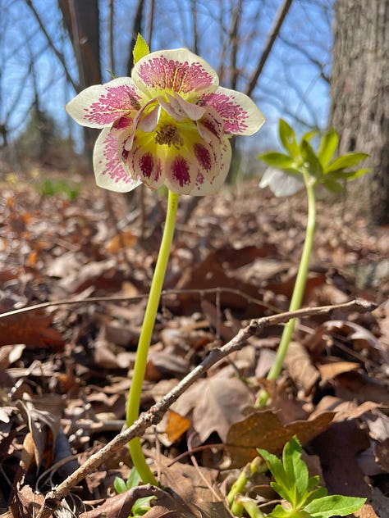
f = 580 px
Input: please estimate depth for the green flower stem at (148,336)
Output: around 0.223 meters
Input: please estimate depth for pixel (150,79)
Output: around 0.207 meters
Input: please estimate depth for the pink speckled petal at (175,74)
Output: around 0.208 meters
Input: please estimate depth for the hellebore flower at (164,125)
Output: around 0.218 meters
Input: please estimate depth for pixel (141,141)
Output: around 0.218 meters
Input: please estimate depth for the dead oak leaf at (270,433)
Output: around 0.251 meters
